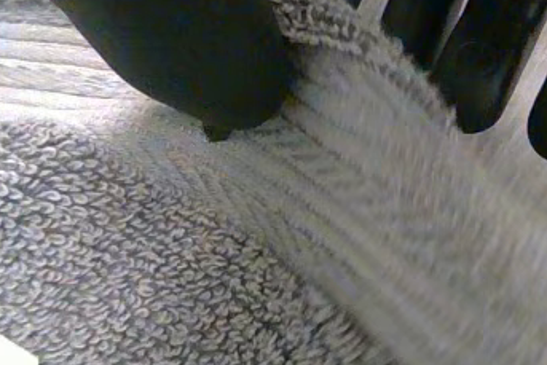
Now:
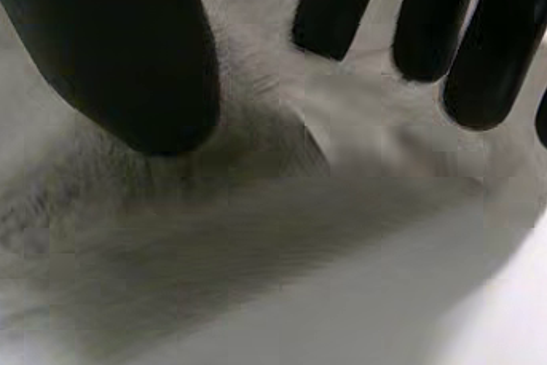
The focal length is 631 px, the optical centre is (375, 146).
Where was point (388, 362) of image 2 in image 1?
out of view
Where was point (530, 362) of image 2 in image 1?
out of view
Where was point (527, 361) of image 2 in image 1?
out of view
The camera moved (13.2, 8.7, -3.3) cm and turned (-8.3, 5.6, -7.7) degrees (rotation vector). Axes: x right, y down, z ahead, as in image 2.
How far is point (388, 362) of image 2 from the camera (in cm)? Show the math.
Match in image 1: out of view, so can't triangulate
Estimated depth ≈ 19.0 cm
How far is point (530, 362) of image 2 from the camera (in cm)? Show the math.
Match in image 1: out of view, so can't triangulate
Estimated depth ≈ 22.1 cm
